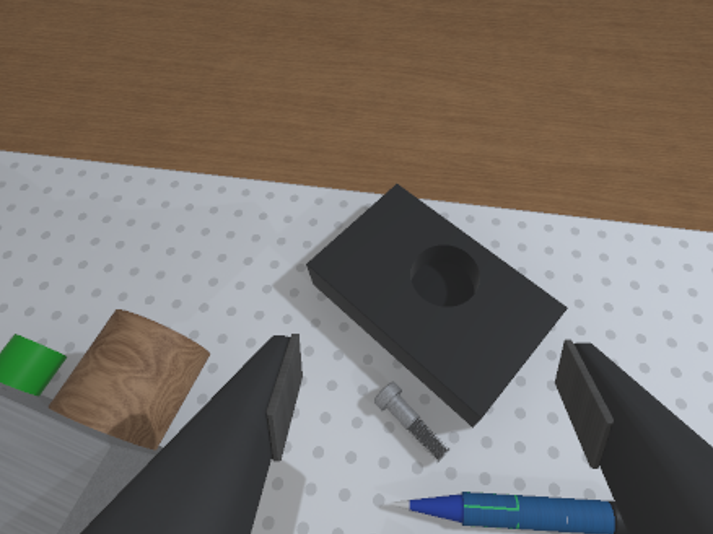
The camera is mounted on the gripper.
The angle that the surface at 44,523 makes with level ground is 0°.
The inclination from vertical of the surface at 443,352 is 90°.
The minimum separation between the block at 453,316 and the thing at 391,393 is 0.9 cm.
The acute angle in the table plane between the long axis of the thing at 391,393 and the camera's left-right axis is 48°.
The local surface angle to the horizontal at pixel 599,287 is 0°.
